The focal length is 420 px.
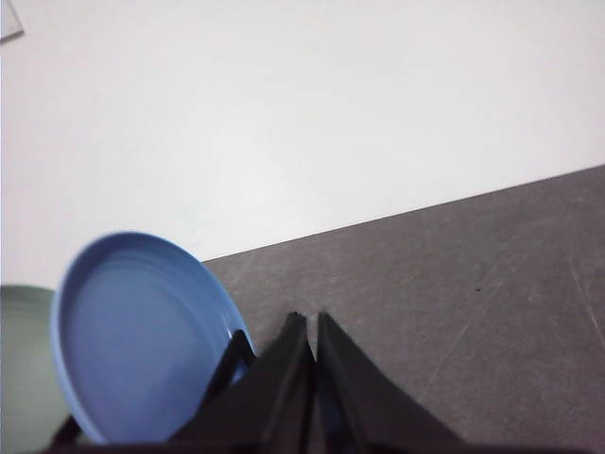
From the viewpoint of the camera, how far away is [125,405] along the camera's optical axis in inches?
11.03

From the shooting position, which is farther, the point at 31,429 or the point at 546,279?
the point at 546,279

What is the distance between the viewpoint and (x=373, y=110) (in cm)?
68.2

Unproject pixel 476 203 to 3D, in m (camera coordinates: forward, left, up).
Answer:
(0.681, -0.266, 0.035)

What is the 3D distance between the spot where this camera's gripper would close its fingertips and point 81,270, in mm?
233

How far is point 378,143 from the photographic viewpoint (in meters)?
0.70

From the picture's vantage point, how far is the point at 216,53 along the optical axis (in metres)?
0.68

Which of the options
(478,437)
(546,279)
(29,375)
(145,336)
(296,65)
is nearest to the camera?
(478,437)

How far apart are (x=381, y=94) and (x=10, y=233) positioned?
0.77 meters

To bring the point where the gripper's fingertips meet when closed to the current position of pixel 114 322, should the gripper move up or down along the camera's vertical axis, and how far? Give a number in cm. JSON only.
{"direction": "down", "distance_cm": 4.0}

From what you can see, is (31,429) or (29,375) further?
(29,375)

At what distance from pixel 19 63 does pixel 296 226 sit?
1.800ft

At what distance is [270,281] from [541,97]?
492mm

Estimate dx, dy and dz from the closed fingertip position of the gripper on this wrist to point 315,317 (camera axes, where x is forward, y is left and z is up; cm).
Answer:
(38.3, -0.5, -7.9)

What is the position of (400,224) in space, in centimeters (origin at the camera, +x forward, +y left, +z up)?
(69.6, -14.8, 0.2)

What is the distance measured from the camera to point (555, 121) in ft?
2.15

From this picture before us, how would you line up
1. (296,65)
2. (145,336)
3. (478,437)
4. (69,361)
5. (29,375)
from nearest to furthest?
(69,361) < (478,437) < (145,336) < (29,375) < (296,65)

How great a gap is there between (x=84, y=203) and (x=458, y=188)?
0.68m

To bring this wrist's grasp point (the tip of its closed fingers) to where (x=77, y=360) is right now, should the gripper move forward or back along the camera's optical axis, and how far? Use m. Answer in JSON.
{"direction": "forward", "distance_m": 0.136}

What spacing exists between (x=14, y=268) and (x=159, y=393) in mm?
759

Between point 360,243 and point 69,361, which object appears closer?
point 69,361

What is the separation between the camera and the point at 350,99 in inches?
26.80

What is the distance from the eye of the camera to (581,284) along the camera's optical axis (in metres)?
0.41

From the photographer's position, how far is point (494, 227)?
58.5 cm

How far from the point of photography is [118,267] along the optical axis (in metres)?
0.34

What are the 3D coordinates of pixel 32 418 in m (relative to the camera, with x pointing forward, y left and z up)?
(0.359, 0.234, -0.163)

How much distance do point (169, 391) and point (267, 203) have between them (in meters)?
0.47
